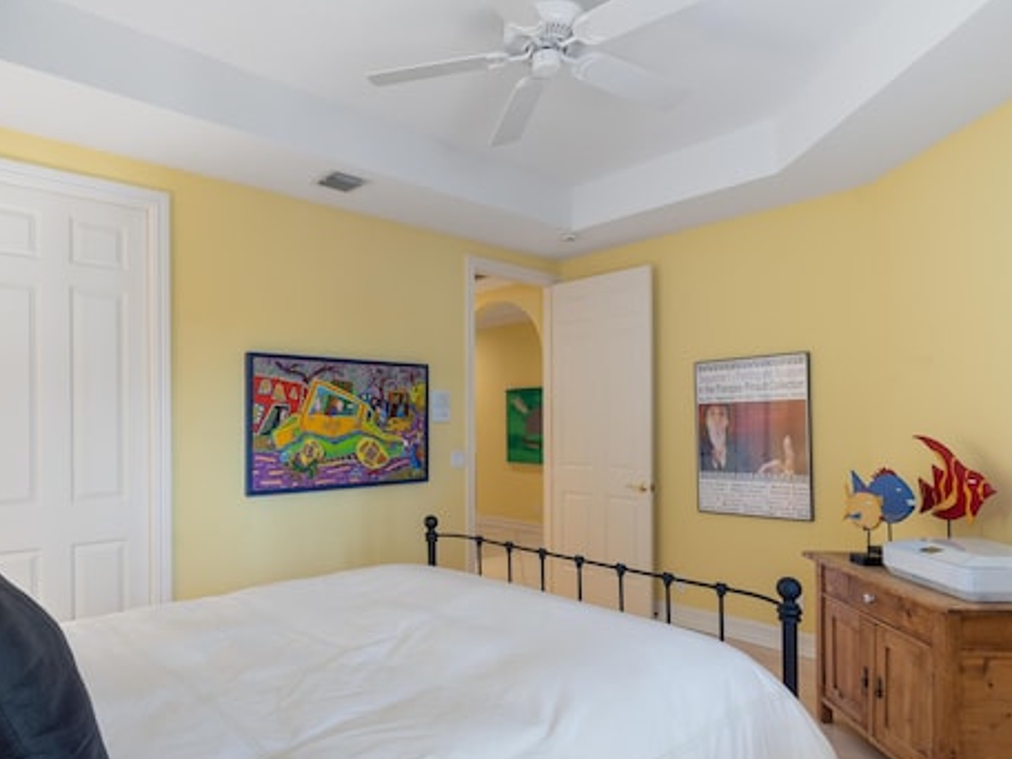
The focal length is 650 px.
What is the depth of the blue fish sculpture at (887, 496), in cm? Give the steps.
Opposite edges: (852, 470), (904, 520)
Physical size ≈ 27.7 cm
Size in pixels = √((904 - 852)² + (520 - 470)²) = 72 px
Depth = focal length × physical size / size in pixels = 650 × 27.7 / 72 = 250.1 cm
